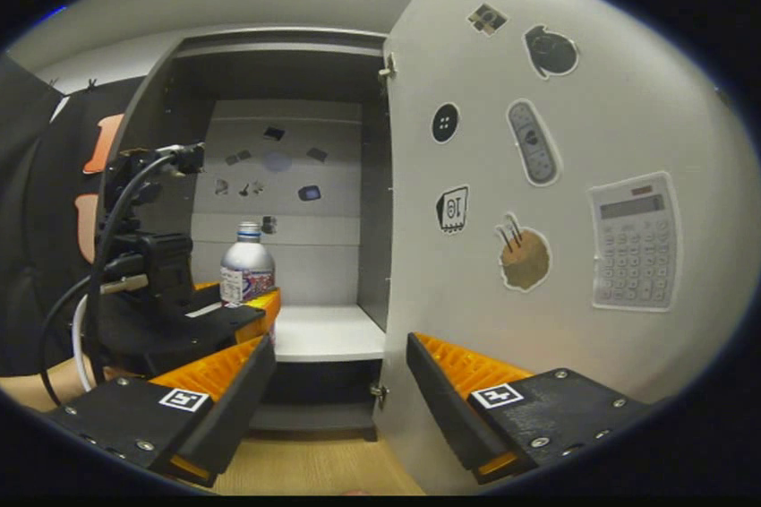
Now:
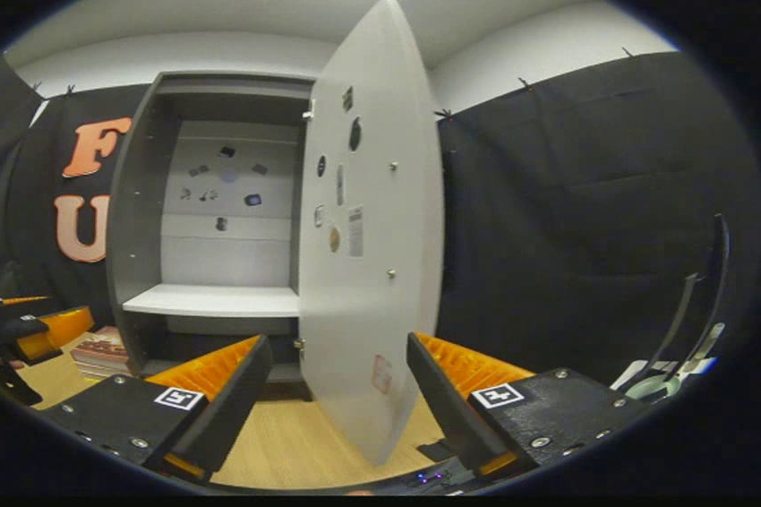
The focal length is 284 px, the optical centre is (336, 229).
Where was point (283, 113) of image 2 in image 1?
[341, 84]
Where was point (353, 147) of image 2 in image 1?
[550, 67]
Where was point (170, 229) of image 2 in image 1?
[202, 232]
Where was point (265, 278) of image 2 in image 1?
[327, 295]
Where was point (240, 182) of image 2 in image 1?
[291, 171]
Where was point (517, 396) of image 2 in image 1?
on the gripper
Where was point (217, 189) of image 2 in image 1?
[261, 180]
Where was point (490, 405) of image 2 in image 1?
on the gripper
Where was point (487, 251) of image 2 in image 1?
hidden
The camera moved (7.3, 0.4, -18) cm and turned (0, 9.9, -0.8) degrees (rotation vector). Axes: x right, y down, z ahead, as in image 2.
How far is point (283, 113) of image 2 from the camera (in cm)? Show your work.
Same point in image 1: (341, 84)
Lens distortion: too large to triangulate
Depth ≈ 70.1 cm
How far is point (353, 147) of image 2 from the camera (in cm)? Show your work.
Same point in image 1: (550, 67)
Lens distortion: too large to triangulate
Depth ≈ 29.1 cm
